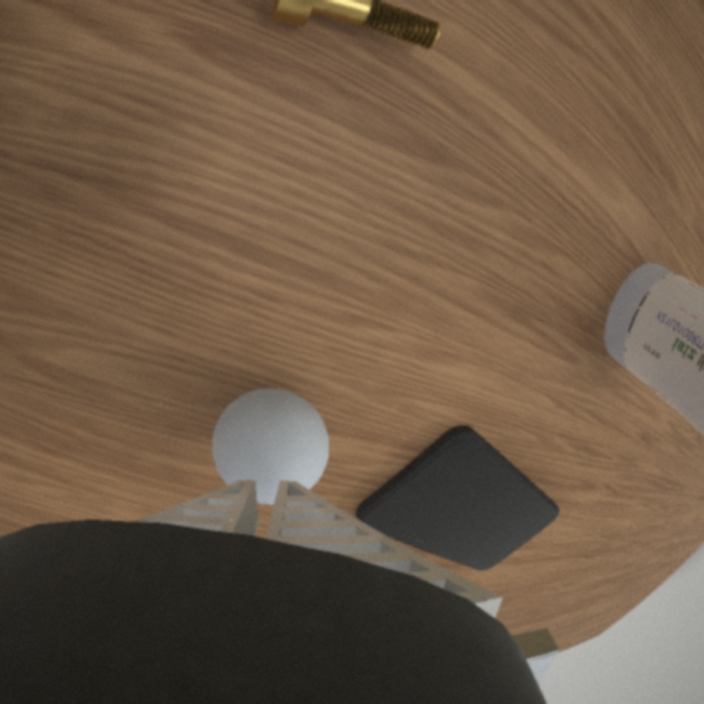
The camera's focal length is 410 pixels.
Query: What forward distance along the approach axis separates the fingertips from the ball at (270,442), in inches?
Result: 0.7
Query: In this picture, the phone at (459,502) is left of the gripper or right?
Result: right
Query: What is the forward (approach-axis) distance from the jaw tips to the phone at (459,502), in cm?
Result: 8.1
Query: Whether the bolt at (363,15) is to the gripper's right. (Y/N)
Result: Y.
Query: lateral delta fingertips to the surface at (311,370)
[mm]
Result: right: 11
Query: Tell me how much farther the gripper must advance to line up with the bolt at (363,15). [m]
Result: 0.005
